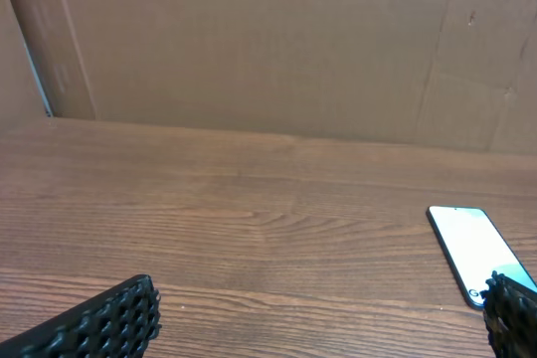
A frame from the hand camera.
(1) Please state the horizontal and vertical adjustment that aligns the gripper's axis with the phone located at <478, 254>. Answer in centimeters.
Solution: Go 18.2 cm to the right and 15.6 cm down.
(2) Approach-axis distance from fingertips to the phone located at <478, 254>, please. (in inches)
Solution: About 8.3 in.
